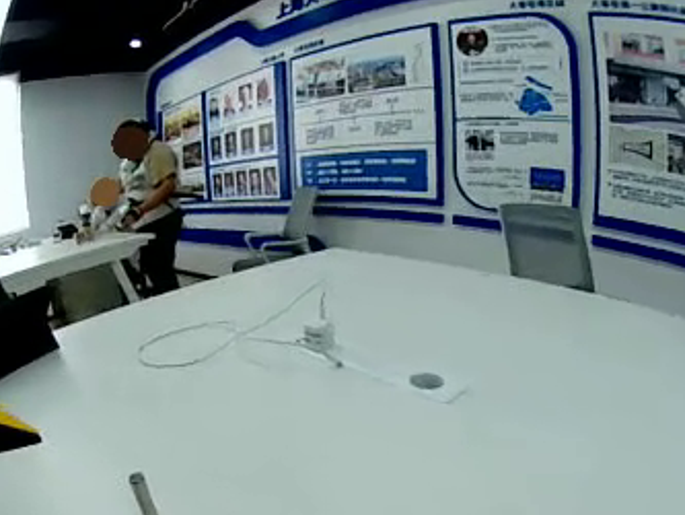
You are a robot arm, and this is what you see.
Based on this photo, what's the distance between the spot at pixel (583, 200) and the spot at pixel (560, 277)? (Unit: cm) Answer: About 70.3 cm
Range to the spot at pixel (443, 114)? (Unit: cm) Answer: About 229.2 cm
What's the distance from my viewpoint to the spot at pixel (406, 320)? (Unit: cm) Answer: About 70.5 cm
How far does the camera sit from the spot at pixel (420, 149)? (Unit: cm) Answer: About 244.4 cm
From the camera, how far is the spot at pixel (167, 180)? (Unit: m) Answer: About 2.668 m
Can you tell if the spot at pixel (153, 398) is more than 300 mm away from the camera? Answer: Yep
